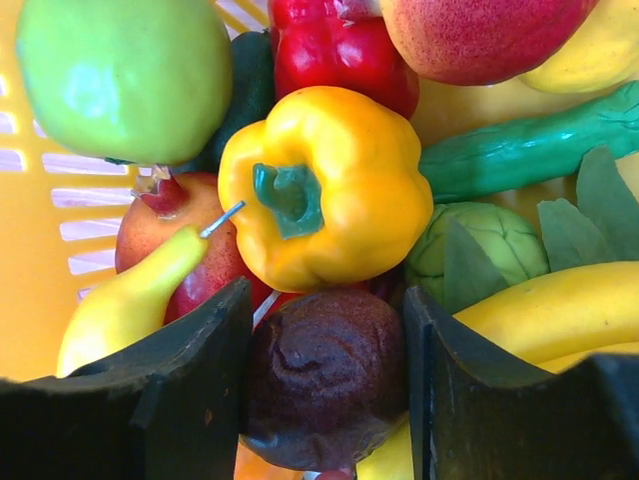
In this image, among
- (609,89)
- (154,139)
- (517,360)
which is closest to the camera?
(517,360)

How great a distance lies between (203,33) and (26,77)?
6.2 centimetres

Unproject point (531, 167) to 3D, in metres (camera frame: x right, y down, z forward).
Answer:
(0.099, -0.034, 0.193)

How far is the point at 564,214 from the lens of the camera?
172mm

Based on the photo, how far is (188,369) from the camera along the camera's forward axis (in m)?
0.086

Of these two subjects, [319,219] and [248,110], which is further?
[248,110]

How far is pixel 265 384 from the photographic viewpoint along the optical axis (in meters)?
0.117

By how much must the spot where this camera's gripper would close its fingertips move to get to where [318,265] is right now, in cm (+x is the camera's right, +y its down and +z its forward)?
(-0.4, -0.8, 0.0)

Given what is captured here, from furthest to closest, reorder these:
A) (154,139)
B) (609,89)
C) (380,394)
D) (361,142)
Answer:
(609,89) → (154,139) → (361,142) → (380,394)

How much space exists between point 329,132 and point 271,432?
91mm

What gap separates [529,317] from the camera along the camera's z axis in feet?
0.439

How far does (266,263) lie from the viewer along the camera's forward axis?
15.9 cm

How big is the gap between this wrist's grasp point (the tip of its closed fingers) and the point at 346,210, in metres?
0.030

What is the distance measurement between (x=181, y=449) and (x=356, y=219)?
0.081 metres

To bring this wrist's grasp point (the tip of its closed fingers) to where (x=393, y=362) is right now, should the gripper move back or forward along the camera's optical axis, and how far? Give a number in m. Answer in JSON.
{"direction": "back", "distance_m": 0.029}

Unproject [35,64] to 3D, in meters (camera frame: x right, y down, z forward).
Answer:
(-0.096, -0.060, 0.150)

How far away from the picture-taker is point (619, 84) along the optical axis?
18.4 cm

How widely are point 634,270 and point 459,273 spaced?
0.058m

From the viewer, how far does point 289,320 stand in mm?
124

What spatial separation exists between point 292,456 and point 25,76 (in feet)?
0.505

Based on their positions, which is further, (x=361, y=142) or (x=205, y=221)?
(x=205, y=221)

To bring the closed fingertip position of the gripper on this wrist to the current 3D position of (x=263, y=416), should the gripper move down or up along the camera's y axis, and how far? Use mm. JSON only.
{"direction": "down", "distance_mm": 30}

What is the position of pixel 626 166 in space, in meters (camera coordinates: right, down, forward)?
(0.146, -0.035, 0.194)

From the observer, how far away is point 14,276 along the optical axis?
16.7 cm

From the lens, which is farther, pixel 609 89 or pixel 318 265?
pixel 609 89

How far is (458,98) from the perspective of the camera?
0.707ft
